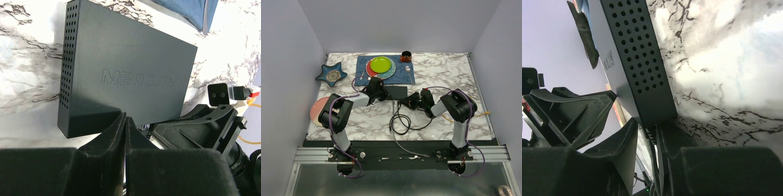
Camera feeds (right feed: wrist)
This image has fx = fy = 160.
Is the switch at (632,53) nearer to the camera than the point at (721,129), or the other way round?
the point at (721,129)
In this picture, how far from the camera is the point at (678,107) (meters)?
0.104 meters
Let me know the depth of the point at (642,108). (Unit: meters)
0.100 meters
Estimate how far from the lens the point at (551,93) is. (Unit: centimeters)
22.6 centimeters
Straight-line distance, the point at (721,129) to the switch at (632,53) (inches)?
2.5 inches
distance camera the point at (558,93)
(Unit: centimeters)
23.6 centimeters
